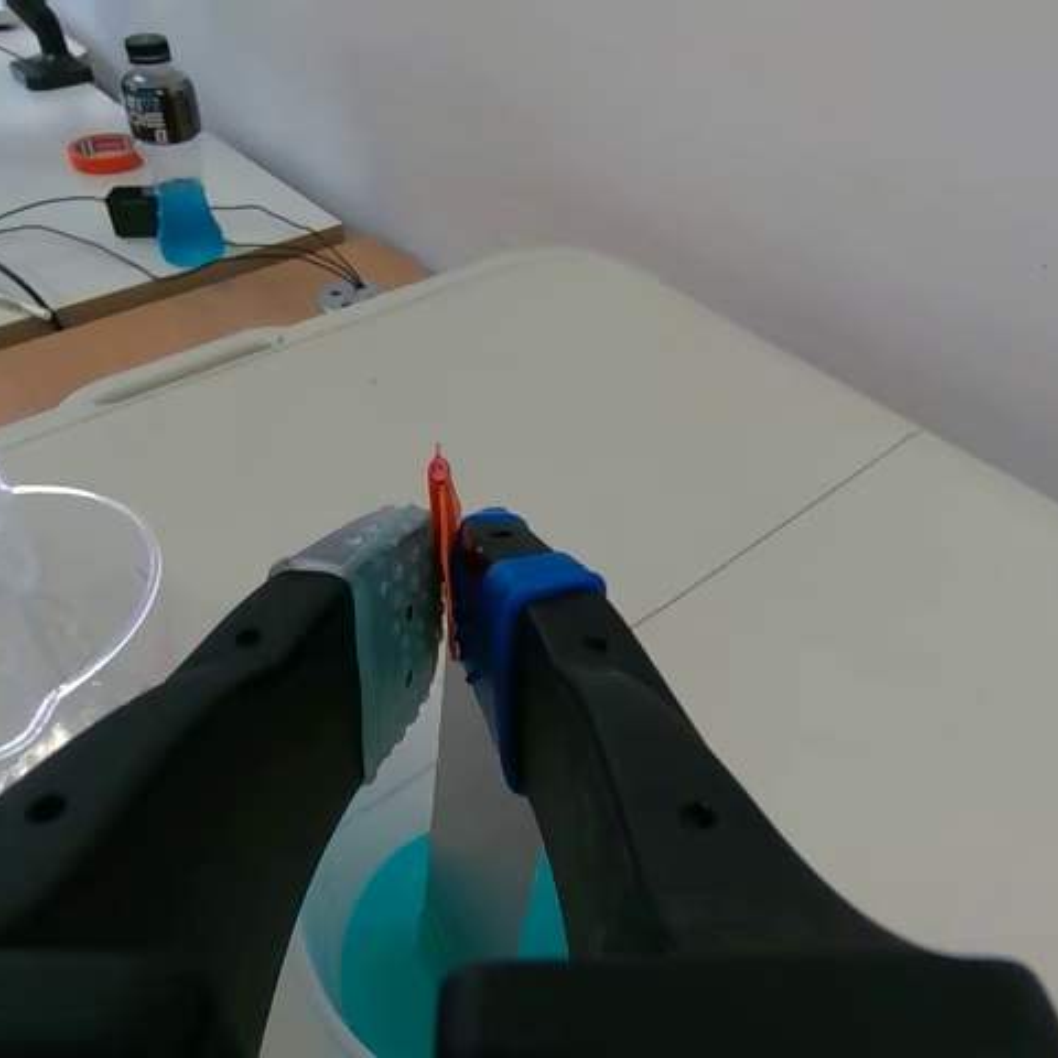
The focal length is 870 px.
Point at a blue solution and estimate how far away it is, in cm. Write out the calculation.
Position in the image: (188, 232)
Edge pixels: (157, 232), (213, 213)
Apparent size = sqrt((213 - 157)^2 + (232 - 213)^2) = 59 px
Actual size ≈ 6.3 cm
Depth = focal length * actual size / apparent size = 870 * 6.3 / 59 = 92.9 cm
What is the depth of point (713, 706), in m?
0.32
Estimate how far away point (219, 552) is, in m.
0.36
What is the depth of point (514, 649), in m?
0.10
